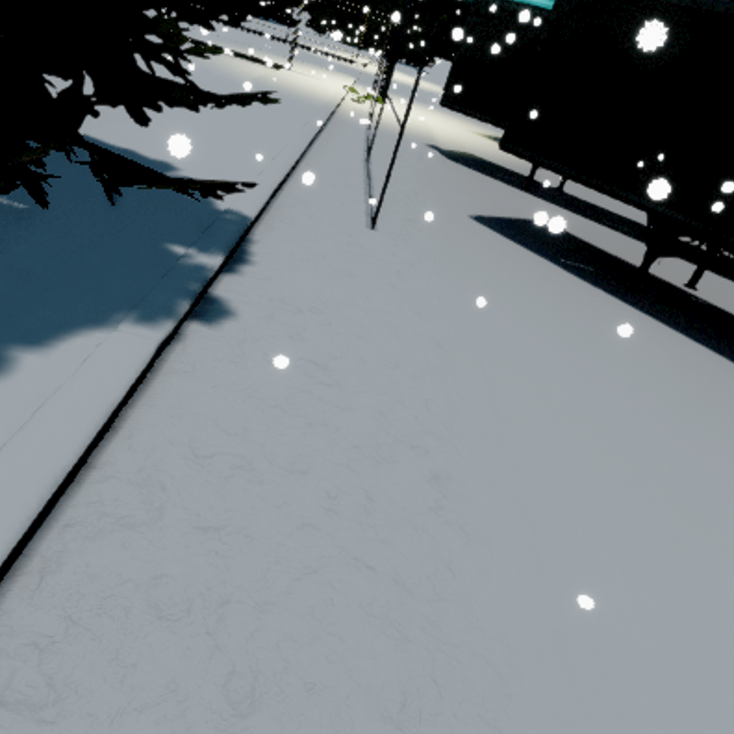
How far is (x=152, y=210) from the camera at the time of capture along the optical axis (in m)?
6.59

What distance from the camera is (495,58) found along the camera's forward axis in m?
16.2

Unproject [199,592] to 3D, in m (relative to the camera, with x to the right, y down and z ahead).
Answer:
(-0.82, 1.09, 2.79)

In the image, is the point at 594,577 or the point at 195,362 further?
the point at 195,362

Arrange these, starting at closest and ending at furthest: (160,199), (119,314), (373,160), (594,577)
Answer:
(594,577), (119,314), (160,199), (373,160)

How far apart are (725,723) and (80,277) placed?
526cm

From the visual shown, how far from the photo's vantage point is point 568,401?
607cm

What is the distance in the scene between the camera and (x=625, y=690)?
127 inches

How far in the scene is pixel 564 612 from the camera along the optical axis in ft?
11.8

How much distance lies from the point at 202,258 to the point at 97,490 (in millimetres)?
3100

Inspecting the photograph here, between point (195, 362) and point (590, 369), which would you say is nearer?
point (195, 362)

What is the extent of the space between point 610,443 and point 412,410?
2.04m

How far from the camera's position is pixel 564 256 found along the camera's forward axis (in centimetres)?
1134

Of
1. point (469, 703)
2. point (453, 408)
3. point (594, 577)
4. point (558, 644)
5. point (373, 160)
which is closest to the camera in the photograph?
point (469, 703)

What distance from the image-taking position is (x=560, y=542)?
13.6ft

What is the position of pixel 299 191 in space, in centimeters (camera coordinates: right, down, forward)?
(-112, -282, 957)

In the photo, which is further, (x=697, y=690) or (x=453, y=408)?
(x=453, y=408)

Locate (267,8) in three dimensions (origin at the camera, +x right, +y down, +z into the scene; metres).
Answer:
(-0.98, -3.48, 5.78)

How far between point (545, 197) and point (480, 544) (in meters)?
14.6

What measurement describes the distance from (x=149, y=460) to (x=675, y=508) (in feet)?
13.5

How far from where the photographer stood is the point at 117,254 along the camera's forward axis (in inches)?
210

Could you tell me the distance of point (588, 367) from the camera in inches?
275

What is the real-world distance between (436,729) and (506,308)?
6020mm
